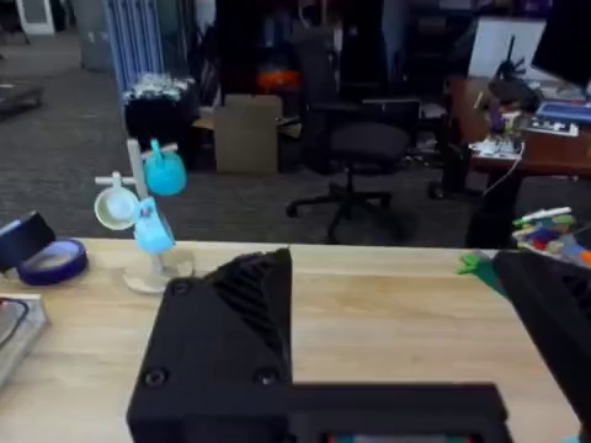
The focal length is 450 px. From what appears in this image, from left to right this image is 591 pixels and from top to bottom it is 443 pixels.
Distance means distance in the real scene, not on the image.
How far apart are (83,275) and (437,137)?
324.2 centimetres

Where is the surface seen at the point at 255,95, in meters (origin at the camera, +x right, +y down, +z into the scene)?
(-0.318, -1.002, 3.571)

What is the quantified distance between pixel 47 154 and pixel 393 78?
2909 millimetres

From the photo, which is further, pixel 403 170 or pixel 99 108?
pixel 99 108

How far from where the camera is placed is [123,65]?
11.586 feet

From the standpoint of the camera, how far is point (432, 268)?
27.70 inches

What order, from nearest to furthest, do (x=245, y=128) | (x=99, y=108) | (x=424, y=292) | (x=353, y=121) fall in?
(x=424, y=292) < (x=353, y=121) < (x=245, y=128) < (x=99, y=108)

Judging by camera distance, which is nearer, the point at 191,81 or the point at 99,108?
the point at 191,81

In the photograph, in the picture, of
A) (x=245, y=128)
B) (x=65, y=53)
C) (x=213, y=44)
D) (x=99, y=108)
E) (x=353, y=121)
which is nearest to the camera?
(x=353, y=121)

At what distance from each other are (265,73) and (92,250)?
2977 millimetres

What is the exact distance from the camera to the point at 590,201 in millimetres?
2967

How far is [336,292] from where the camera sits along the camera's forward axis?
65.0 cm

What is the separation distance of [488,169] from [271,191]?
1827 millimetres

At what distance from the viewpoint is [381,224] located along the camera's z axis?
2.660 metres

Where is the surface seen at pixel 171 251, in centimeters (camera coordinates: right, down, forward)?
(-20.4, 5.0, 73.7)

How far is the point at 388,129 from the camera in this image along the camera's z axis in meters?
2.552

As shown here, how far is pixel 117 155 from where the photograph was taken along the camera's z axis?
12.234 feet

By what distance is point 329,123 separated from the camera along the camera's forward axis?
7.482 feet

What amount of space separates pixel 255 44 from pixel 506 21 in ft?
6.097

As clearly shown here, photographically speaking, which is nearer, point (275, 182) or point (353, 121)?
point (353, 121)

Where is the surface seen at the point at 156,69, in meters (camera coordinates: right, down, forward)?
(-1.083, -1.189, 3.511)

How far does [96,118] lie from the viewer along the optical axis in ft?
15.389

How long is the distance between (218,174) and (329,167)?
3.966 feet
